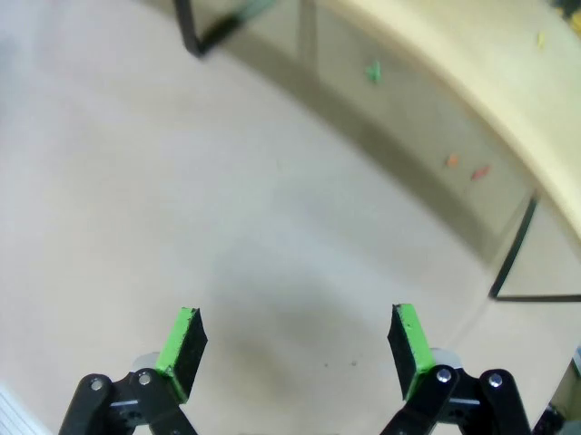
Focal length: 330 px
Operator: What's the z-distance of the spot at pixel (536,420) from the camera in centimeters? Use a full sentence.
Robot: Seen from the camera, the spot at pixel (536,420) lies at a depth of 28.3 cm.
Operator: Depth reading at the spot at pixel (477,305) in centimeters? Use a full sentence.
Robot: The spot at pixel (477,305) has a depth from the camera of 29.9 cm.
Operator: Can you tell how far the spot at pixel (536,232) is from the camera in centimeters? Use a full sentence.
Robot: The distance between the camera and the spot at pixel (536,232) comes out to 31.8 cm.
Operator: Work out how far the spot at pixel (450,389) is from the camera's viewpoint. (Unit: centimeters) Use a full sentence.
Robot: Looking through the camera, the spot at pixel (450,389) is about 7.7 cm away.
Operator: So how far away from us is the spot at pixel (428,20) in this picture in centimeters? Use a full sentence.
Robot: The spot at pixel (428,20) sits 14.8 cm from the camera.
